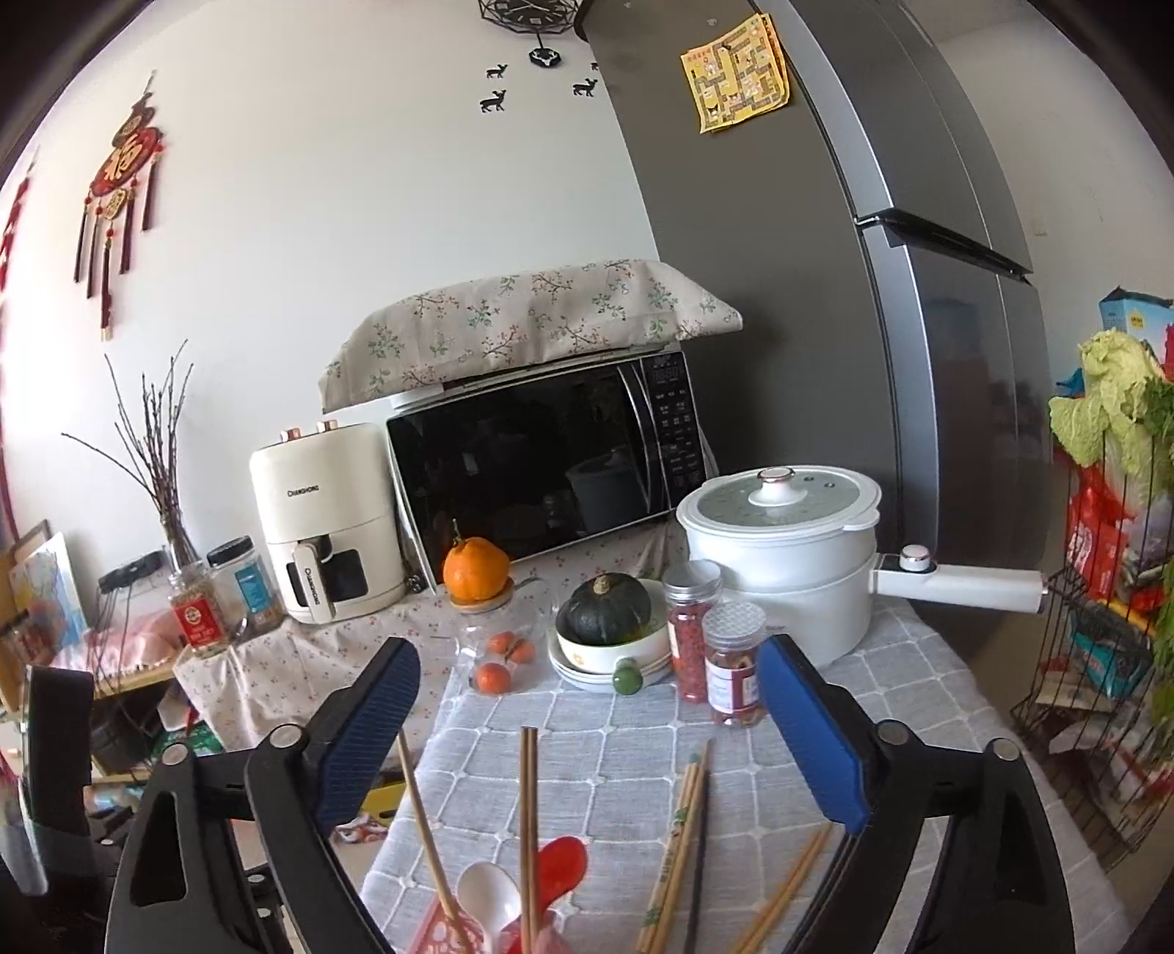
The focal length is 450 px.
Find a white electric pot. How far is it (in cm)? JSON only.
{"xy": [792, 538], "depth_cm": 37.4}
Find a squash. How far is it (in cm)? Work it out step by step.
Pixel: (609, 610)
Edge pixels: (561, 611), (650, 606)
Size in pixels = sqrt((650 - 561)**2 + (611 - 606)**2) = 89 px
Physical size ~ 10.4 cm
Distance = focal length * physical size / size in pixels = 450 * 10.4 / 89 = 52.6 cm
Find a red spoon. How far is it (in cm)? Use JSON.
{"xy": [564, 856], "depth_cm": 17.1}
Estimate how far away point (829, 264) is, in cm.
50.5
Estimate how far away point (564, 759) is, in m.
0.40
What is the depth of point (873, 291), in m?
0.46
